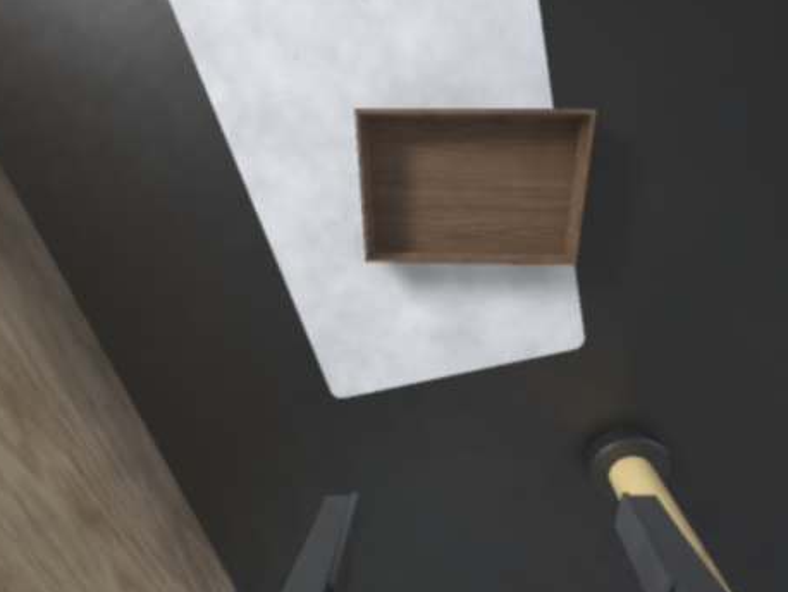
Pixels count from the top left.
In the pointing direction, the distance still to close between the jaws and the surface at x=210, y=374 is 30.6 centimeters.
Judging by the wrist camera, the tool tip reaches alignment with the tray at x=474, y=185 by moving up.
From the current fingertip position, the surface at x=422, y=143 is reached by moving 3.3 centimeters left, 9.3 centimeters up and 30.1 centimeters forward.
